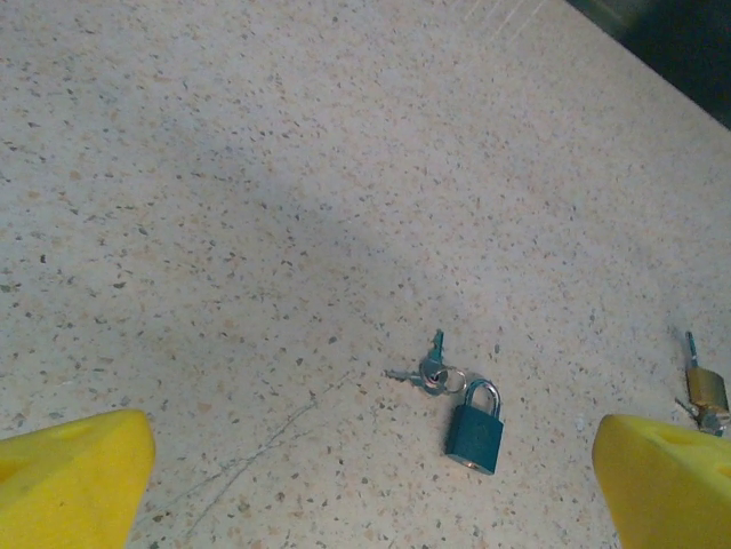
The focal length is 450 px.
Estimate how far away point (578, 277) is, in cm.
29.4
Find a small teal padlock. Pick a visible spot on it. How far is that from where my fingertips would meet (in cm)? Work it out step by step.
Where the fingertips would meet: pixel (371, 437), depth ≈ 9.3 cm
Small teal padlock: pixel (475, 429), depth ≈ 20.7 cm
Ahead = object depth - fingertip depth = 20.7 - 9.3 = 11.4 cm
Right of the fingertips ≈ 5.0 cm
Down from the fingertips ≈ 3.8 cm
Total distance = √(ahead² + right² + down²) = √(11.4² + 5.0² + 3.8²) = 13.0 cm
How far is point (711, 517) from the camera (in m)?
0.063
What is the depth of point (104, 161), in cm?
19.4
